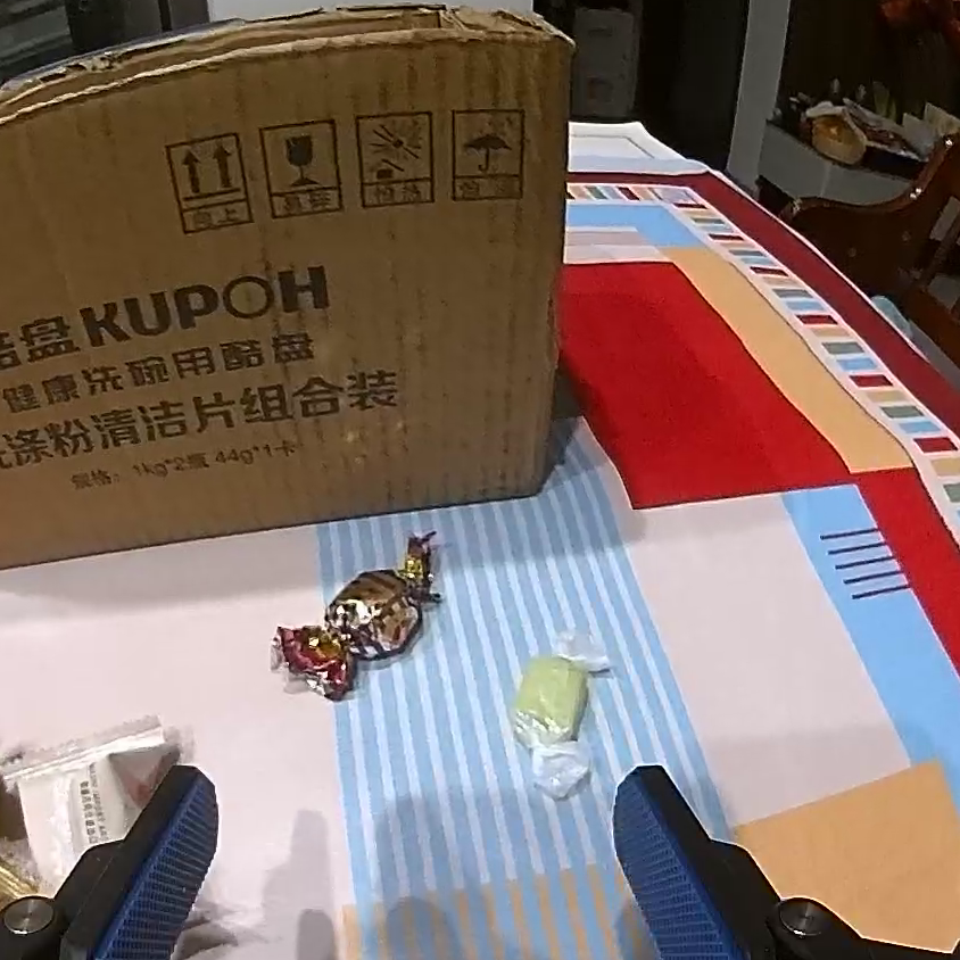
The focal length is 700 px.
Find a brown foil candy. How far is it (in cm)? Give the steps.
Location: (377, 614)
Endpoints: (291, 676), (431, 579)
Apparent size = √((431 - 291)² + (676 - 579)²) = 170 px
True size ≈ 5.2 cm
Distance = focal length · true size / apparent size = 700 · 5.2 / 170 = 21.4 cm
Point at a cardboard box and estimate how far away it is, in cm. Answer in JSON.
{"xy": [243, 275], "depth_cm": 15.7}
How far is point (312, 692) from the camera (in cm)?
19.9
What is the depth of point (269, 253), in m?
0.153
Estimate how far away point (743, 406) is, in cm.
26.9
